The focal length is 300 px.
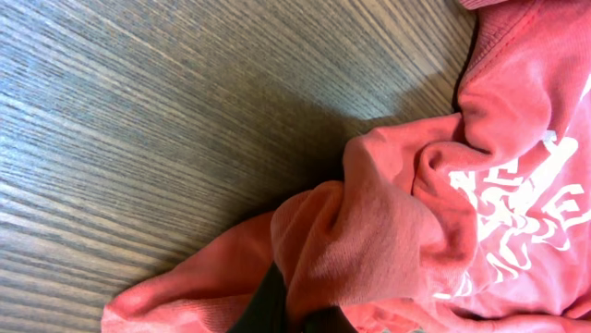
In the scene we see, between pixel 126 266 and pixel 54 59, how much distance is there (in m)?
0.09

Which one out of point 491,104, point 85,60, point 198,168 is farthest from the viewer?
point 491,104

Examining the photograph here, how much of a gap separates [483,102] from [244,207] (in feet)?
0.41

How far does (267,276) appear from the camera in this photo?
80 mm

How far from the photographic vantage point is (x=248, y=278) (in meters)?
0.14

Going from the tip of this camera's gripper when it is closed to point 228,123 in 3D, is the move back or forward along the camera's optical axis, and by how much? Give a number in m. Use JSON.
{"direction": "forward", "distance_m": 0.024}

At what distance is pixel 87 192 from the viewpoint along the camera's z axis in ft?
0.37

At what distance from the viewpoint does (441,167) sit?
0.483ft

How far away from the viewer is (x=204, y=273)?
0.14 meters

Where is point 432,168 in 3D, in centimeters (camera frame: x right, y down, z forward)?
(6.8, 0.1, 14.9)

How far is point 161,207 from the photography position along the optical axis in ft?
0.41

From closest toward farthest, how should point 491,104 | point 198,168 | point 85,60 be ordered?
point 85,60
point 198,168
point 491,104

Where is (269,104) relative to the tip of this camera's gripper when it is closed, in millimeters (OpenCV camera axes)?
(-10, -59, 26)

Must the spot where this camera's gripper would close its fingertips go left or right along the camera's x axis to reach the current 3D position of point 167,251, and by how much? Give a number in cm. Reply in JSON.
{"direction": "left", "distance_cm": 5.7}

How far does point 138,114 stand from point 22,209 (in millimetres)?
54

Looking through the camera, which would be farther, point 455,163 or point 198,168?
point 455,163

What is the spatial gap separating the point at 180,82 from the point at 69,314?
4.51 inches

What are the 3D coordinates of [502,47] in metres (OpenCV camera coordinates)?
(0.097, -0.056, 0.139)

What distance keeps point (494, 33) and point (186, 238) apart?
0.556 ft

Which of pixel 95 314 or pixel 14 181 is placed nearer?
pixel 14 181

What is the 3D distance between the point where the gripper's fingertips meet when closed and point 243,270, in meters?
0.05

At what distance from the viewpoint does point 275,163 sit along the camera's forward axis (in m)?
0.13

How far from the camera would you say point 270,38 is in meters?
0.11

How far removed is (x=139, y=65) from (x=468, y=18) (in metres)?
0.14

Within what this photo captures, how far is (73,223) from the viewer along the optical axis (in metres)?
0.12

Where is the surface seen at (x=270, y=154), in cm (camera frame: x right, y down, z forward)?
(-1.1, -0.5, 13.2)
